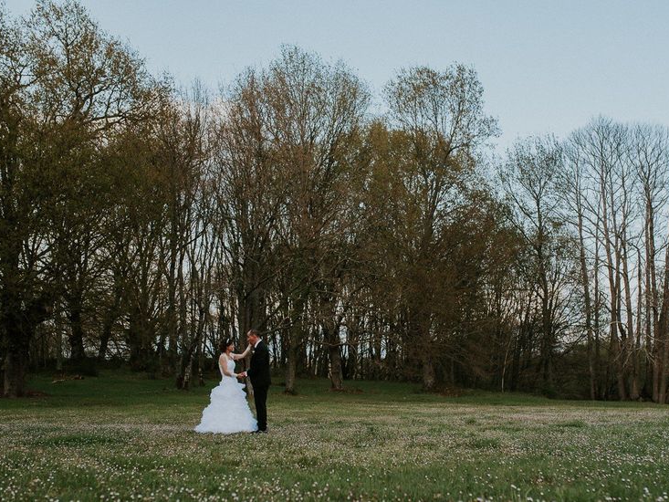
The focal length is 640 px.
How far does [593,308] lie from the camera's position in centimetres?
5464

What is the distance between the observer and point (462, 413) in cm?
2887

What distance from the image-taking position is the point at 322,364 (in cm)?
7778

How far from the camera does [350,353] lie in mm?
69242

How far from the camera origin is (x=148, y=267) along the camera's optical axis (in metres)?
46.6

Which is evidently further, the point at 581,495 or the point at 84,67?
the point at 84,67

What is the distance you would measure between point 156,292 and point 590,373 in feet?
132

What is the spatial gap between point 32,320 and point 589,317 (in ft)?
141

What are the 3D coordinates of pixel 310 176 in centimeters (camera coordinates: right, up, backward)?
(-157, 497, -4299)

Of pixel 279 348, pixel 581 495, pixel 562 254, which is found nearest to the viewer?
pixel 581 495

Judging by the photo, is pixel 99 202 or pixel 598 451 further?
pixel 99 202

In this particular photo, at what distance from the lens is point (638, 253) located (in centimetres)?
5167

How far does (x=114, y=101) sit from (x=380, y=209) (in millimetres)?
19344

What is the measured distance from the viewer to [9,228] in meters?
33.8

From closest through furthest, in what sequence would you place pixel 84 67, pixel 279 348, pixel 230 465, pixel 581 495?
pixel 581 495 → pixel 230 465 → pixel 84 67 → pixel 279 348

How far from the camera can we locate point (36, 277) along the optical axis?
1356 inches

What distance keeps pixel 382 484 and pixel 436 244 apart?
44267 millimetres

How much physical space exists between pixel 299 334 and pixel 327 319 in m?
6.35

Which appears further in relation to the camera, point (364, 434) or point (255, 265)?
point (255, 265)

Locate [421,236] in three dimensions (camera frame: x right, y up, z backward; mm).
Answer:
(6947, 1133, -51045)

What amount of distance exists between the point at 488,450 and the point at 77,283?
2894 centimetres

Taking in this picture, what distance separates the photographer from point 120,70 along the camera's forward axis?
42886 mm

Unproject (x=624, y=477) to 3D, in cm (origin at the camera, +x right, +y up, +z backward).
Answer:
(363, -284, -787)
